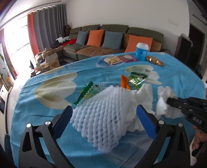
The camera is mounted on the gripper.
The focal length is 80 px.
How much distance separates the camera from the orange scrap at [124, 82]? Use centimeters. No need to be exact. Say it as you would aloud.
Answer: twenty centimetres
is point [80, 127] closer than 6 centimetres to the camera
(Y/N)
Answer: N
Along the viewing direction, how far away is point [46, 87]? Use centimeters. No need to be exact. Say it as you would aloud.
Answer: twenty-one centimetres
Give the depth of point [58, 26] relative to the camera. Use centimeters. No need to be exact. Say it as you would aloud.
Answer: two hundred forty centimetres
How far does the camera sit from point [131, 96]? Use centimeters. No need to be exact. Say it as you would aloud.
Answer: fifteen centimetres
Determine the distance from point [80, 127] to the orange scrap at [124, 82]. Use centimeters. No need to be exact. Say it as you would aloud.
Answer: fifteen centimetres
